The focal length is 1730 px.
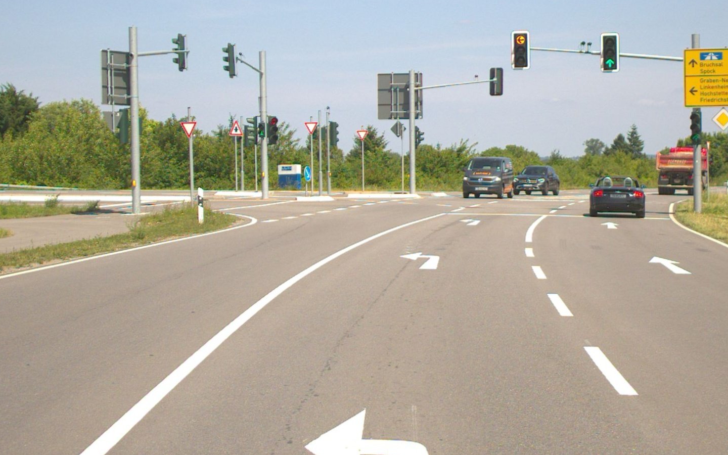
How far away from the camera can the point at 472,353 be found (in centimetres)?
1415

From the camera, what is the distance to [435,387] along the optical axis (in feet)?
39.2

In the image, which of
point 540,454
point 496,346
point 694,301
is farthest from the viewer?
point 694,301

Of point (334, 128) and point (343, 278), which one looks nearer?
point (343, 278)

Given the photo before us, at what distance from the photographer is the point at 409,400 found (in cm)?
1132

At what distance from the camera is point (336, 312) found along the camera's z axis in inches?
704

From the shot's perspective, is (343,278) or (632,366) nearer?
(632,366)

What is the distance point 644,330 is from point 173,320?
4586 millimetres

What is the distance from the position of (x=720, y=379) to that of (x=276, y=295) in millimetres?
8229

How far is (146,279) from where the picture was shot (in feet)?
74.2

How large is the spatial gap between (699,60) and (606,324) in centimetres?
4354

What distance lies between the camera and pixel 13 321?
16.6 m

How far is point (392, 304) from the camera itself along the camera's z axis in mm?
19242

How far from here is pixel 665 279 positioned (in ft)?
78.2

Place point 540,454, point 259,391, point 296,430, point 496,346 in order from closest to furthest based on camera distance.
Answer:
point 540,454 < point 296,430 < point 259,391 < point 496,346

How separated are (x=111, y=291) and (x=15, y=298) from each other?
1419 millimetres

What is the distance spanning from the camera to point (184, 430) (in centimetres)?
1009

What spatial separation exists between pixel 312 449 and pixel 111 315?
8274 mm

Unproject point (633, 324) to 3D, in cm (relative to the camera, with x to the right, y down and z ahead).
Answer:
(261, 94, 1680)

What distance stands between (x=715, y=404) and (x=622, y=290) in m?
10.2

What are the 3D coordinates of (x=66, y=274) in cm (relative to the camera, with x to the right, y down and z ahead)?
(-409, 64, 2388)

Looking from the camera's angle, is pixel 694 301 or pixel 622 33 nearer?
pixel 694 301

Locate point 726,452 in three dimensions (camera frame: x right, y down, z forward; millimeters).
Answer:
(1969, 1217, 9405)
